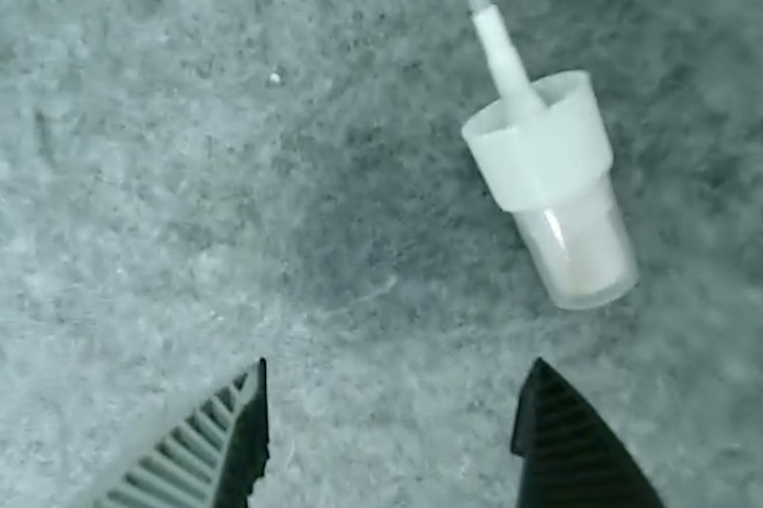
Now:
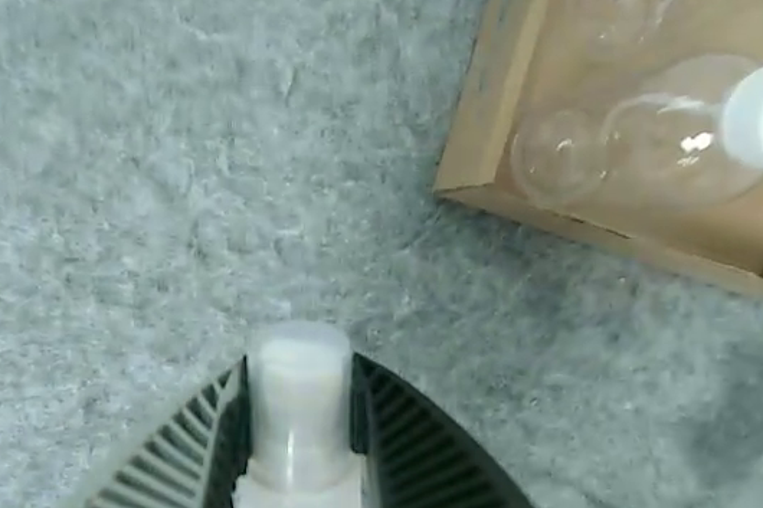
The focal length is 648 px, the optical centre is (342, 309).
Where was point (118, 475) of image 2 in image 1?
on the gripper
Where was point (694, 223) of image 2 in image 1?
out of view
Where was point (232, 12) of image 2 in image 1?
out of view
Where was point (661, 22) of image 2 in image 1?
out of view
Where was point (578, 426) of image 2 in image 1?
out of view
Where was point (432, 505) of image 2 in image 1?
on the gripper
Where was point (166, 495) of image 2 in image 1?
on the gripper
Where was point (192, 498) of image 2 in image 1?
on the gripper
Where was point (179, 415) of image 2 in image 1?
on the gripper
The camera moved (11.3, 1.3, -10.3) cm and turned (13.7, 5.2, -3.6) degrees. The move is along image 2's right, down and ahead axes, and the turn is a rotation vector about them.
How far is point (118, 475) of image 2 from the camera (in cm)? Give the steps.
In image 1: it moves with the camera, so can't triangulate
Depth ≈ 9.7 cm
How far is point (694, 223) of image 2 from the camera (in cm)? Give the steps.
In image 1: out of view, so can't triangulate
Depth ≈ 24.8 cm
